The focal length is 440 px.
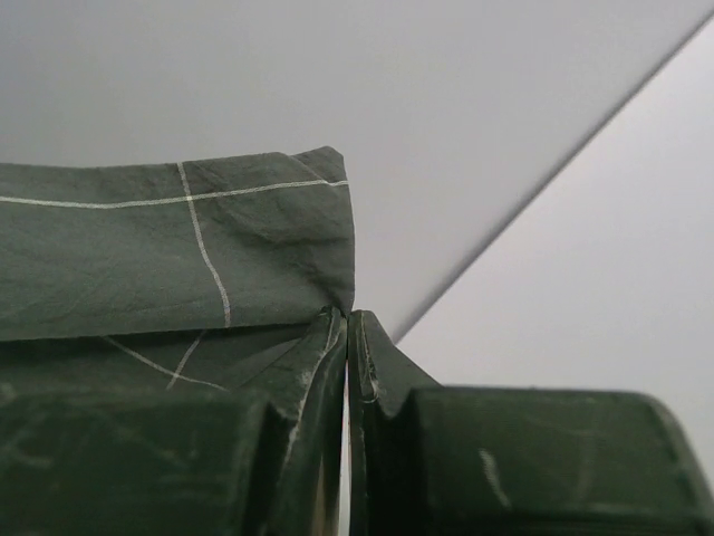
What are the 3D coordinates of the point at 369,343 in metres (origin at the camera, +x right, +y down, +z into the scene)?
(0.004, 0.019, 0.106)

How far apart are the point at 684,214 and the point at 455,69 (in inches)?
8.73

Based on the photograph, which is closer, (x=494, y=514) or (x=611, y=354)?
(x=494, y=514)

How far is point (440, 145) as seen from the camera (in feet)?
1.250

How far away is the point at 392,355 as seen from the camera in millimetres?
99

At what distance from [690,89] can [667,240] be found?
0.435 feet

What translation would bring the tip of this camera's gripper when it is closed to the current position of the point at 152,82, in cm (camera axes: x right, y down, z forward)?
(-12.1, -13.0, 11.6)

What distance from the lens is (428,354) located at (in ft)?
1.728

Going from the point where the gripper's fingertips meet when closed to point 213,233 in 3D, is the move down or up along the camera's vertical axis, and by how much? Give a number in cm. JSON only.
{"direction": "up", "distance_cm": 3.0}

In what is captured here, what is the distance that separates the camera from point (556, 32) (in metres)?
0.352

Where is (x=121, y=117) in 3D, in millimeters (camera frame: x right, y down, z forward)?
(-144, -91, 269)

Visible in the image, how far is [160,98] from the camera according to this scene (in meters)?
0.272

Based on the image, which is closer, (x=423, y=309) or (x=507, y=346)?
(x=507, y=346)

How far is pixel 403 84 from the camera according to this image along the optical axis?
13.11 inches

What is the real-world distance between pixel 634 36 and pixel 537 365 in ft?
1.019

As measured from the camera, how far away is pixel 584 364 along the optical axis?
15.37 inches

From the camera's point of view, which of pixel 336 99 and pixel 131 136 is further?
pixel 336 99

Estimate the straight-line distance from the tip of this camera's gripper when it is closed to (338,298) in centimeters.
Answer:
0.9

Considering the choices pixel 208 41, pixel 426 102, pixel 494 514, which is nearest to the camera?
pixel 494 514

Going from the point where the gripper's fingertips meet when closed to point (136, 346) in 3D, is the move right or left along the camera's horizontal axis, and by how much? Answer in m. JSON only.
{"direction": "left", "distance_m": 0.078}

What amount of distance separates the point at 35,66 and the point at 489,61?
1.013 ft

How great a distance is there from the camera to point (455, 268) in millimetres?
510

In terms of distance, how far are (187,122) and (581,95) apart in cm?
34.8

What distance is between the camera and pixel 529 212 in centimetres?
46.0

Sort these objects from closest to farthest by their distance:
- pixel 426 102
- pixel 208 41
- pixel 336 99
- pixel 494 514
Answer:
pixel 494 514 < pixel 208 41 < pixel 336 99 < pixel 426 102

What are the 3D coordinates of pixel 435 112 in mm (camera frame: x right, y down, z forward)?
(67, -125, 359)

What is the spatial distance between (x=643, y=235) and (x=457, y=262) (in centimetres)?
18.5
